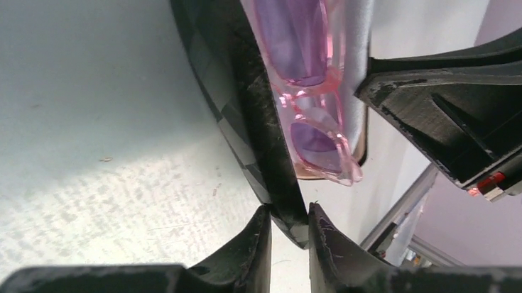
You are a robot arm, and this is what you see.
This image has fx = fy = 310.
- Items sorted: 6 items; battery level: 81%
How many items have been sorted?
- 6 items
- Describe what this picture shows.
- A black gripper is at the end of a dark, glossy strip above a pale surface, with pink-framed purple-lensed glasses and a black object nearby.
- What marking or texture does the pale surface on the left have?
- It is covered in small, faint darker speckles.
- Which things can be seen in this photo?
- gripper, dark strip, pink-framed glasses, black object, pale speckled surface
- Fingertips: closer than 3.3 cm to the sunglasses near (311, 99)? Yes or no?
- no
